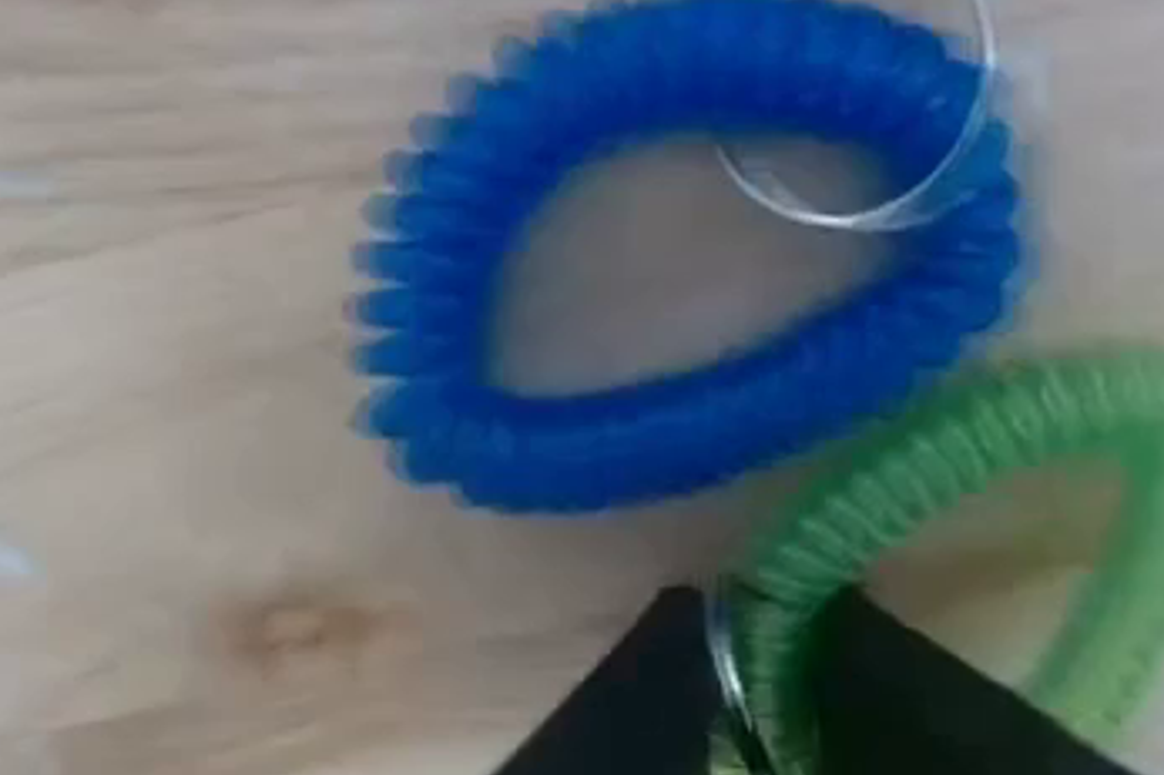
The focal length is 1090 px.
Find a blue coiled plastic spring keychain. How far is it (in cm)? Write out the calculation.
Position in the image: (709, 58)
Opposite edges: (361, 297), (1015, 181)
Apparent size = sqrt((1015 - 361)^2 + (297 - 181)^2) = 664 px
True size ≈ 5.3 cm
Distance = focal length * true size / apparent size = 1090 * 5.3 / 664 = 8.7 cm
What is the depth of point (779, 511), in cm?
9.8
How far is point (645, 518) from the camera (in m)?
0.10
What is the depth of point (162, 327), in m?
0.10
